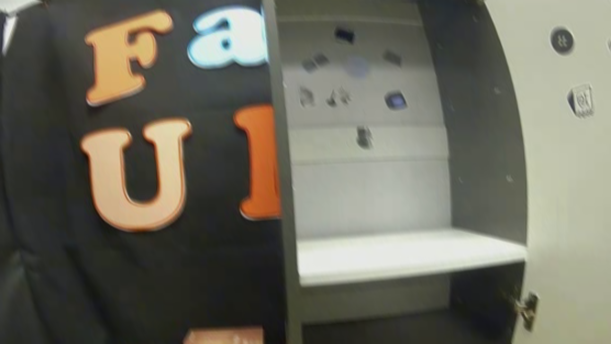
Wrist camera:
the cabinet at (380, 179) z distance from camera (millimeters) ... 742
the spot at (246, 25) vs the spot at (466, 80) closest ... spot at (466, 80)
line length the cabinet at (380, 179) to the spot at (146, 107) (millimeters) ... 658
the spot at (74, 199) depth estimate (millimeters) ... 870
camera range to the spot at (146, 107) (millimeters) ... 910
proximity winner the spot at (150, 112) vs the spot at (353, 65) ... spot at (353, 65)
